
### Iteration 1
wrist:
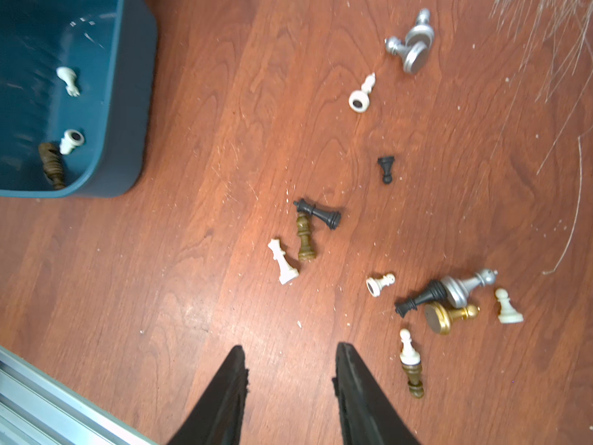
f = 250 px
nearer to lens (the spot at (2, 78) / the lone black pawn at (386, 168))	The lone black pawn at (386, 168)
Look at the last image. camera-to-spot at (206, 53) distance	28.3 centimetres
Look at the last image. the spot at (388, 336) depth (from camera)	22.7 centimetres

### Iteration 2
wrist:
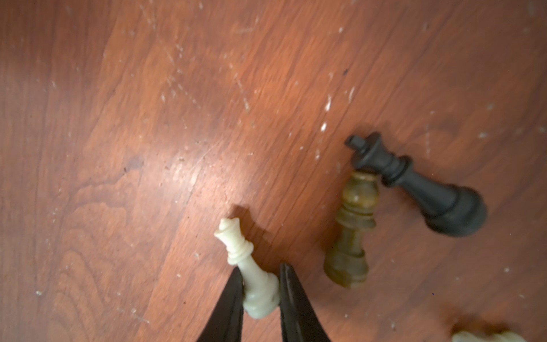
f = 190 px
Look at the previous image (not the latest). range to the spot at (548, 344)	20.7 centimetres
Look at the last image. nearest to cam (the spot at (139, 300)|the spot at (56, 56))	The spot at (56, 56)

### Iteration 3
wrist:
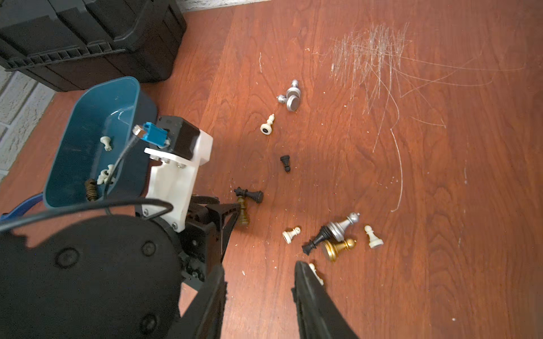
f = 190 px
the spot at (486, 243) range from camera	21.4 centimetres
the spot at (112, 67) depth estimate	41.4 centimetres
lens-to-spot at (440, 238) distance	22.5 centimetres

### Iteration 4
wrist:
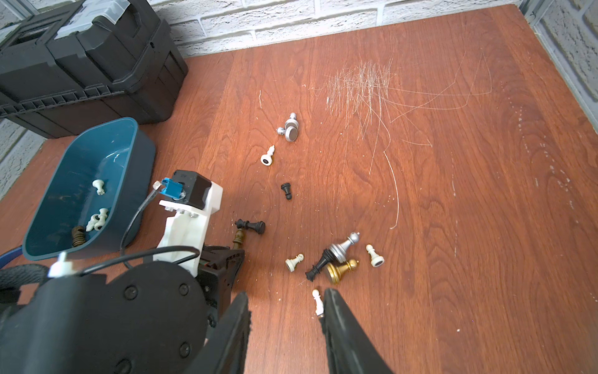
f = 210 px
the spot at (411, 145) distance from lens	31.8 centimetres
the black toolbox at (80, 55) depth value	35.2 centimetres
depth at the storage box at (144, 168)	39.5 centimetres
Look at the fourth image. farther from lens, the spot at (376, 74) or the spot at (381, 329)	The spot at (376, 74)
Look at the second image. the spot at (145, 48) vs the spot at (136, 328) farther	The spot at (136, 328)
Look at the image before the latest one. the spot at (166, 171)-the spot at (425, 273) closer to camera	The spot at (166, 171)
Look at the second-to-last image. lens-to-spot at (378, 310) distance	21.6 centimetres
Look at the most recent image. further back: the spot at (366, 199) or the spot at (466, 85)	The spot at (466, 85)
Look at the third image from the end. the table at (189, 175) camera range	8.9 centimetres
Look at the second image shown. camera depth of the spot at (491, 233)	8.3 centimetres
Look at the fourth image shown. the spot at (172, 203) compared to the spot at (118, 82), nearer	The spot at (172, 203)
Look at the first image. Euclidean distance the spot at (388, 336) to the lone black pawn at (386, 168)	14.3 centimetres
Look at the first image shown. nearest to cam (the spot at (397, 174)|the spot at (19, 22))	The spot at (397, 174)
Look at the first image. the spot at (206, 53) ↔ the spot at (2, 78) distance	22.8 centimetres
